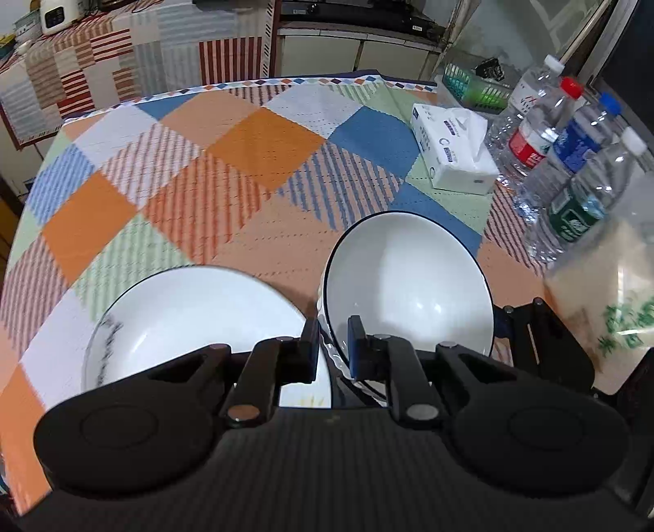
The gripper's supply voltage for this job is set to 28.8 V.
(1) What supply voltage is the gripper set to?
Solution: 28.8 V
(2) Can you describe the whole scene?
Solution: A table is covered with a cloth of orange, blue, green and white diamond patches, and a white plate and a dark-rimmed white bowl sit near a black gripper. A white tissue pack and a row of clear bottles with differently colored caps stand toward the right. Another patterned cloth and some household items are in the background.
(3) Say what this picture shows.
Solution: A black gripper reaches over a table with a colorful patchwork-patterned cloth, a white plate, a white bowl, a tissue pack and some plastic bottles.
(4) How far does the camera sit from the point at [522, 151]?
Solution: 14.3 inches
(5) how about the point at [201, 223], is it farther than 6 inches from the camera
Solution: yes
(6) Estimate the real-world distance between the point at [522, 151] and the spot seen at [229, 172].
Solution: 16.1 inches
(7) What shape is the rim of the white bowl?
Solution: The rim of the bowl is round.
